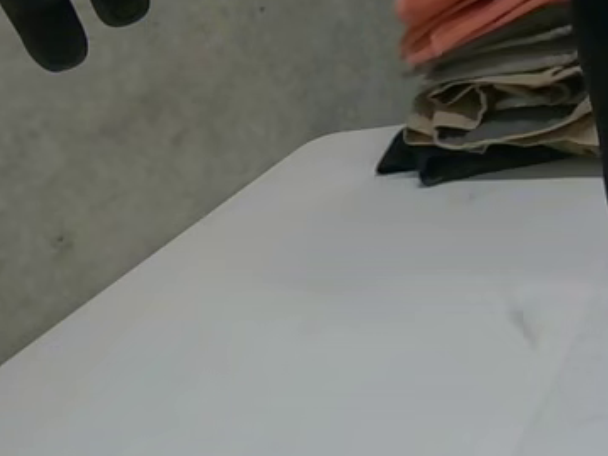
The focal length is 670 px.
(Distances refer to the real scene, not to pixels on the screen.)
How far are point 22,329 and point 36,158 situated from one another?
183 mm

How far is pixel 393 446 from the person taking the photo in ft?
1.230

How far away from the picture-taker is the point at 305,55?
102.8 cm

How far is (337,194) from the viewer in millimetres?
764

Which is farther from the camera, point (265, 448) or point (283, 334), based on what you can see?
point (283, 334)

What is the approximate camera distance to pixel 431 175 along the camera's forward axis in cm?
67.3

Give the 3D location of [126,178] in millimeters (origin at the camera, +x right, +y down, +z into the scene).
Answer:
(-213, -59, 797)

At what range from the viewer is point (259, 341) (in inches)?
20.80

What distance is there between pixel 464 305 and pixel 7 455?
1.193 ft

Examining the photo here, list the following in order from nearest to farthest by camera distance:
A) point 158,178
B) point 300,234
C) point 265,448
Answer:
point 265,448
point 300,234
point 158,178

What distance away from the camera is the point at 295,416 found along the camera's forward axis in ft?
1.410

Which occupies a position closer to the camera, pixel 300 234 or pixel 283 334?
pixel 283 334

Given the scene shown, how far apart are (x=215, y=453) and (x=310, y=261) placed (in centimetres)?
23.6

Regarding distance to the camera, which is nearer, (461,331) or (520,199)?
(461,331)

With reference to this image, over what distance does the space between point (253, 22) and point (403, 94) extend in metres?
0.383

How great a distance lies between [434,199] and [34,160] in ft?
1.396

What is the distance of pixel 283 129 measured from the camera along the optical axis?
994mm

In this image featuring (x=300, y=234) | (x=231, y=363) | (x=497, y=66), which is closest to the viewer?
(x=231, y=363)

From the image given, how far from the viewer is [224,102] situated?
0.910m

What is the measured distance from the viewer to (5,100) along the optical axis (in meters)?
0.691

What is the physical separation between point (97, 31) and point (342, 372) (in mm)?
524

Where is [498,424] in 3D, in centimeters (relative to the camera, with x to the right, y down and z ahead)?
(10.4, 10.5, 36.1)

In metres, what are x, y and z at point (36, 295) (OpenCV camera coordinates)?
(-0.288, 0.072, 0.720)
